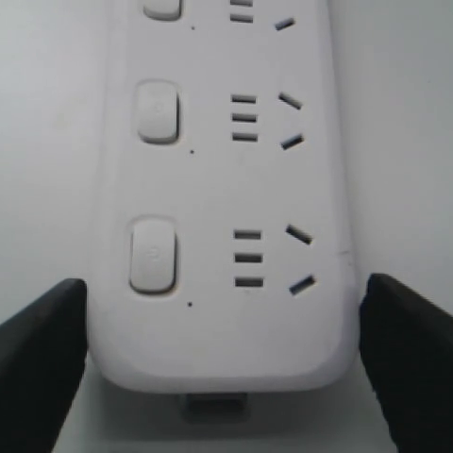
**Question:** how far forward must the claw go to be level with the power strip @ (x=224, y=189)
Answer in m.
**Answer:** 0.020 m

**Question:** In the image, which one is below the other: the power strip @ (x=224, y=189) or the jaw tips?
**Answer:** the jaw tips

